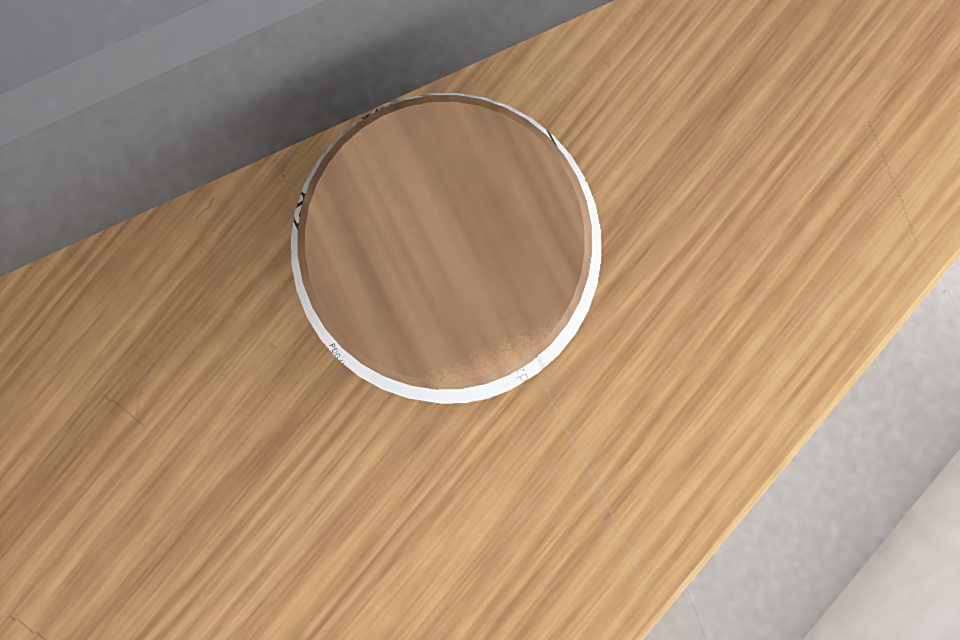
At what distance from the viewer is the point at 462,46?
587 millimetres

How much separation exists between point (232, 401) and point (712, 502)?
0.143 m

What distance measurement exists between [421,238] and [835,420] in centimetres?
79.1

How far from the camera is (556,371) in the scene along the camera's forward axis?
0.621m

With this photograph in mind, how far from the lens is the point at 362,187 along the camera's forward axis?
51.4 centimetres

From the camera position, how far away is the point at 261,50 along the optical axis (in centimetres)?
47.5

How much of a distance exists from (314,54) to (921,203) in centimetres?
20.7

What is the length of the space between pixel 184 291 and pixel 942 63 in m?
0.232

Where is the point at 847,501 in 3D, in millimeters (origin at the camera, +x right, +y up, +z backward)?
(218, -108, -1265)

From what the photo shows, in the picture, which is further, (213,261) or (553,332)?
(213,261)

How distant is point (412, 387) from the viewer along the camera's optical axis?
20.83 inches

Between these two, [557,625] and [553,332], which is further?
[557,625]

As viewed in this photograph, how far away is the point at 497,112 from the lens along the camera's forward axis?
515 mm

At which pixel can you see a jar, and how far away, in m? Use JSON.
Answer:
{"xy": [446, 247], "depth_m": 0.513}

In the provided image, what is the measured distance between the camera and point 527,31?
2.003ft

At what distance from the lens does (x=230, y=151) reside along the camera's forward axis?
586mm

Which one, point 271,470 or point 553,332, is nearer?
point 553,332

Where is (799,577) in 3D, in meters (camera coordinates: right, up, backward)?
(0.190, -0.153, -1.263)
